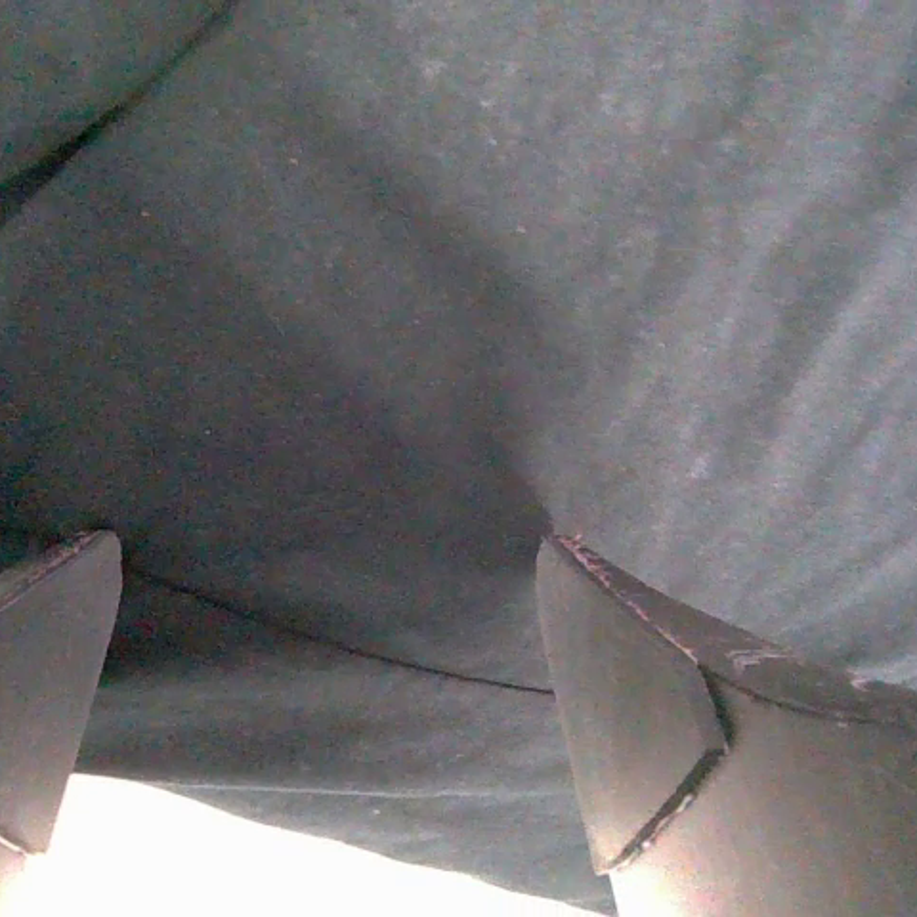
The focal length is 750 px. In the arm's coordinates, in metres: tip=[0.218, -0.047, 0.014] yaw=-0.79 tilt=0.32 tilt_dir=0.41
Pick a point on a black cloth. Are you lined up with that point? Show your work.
Black cloth: pixel (371, 295)
Spot straight below the gripper: (323, 550)
Gap right in the image ≈ 0.009 m
Gap up in the image ≈ 0.052 m
Image right, in the arm's axes = (cos(yaw), sin(yaw)) = (cos(-0.79), sin(-0.79)) = (0.704, -0.710)
Image up, in the arm's axes = (-sin(yaw), cos(yaw)) = (0.710, 0.704)
Move = gap right * image right + gap up * image up = 0.009 * (0.704, -0.710) + 0.052 * (0.710, 0.704) = (0.043, 0.030) m
Target = tip + move = (0.218, -0.047) + (0.043, 0.030) = (0.261, -0.017) m
Length of the move = sqrt(0.043^2 + 0.030^2) = 0.052 m
Lined up (within 0.02 m)? 0.052 >= 0.02, so no
